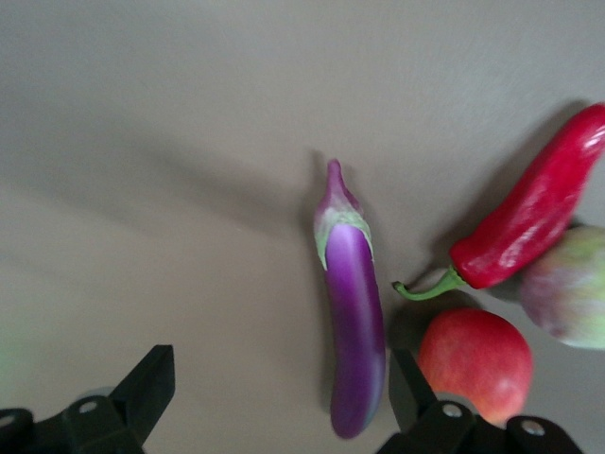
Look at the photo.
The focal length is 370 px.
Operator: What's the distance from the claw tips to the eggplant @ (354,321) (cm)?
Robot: roughly 10.7 cm
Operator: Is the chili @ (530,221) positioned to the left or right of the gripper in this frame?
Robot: right
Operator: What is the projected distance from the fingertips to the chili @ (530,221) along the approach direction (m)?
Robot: roughly 0.064 m
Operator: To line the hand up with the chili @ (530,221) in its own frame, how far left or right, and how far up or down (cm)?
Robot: right 14.8 cm and up 6.3 cm
